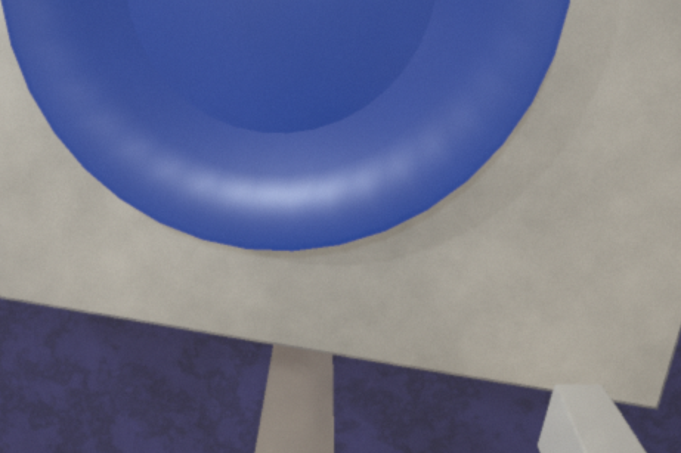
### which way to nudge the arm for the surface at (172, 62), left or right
left

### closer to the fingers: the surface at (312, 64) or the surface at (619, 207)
the surface at (312, 64)

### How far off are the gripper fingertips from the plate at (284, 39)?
22.7 cm

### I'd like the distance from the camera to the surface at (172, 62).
33.0 cm

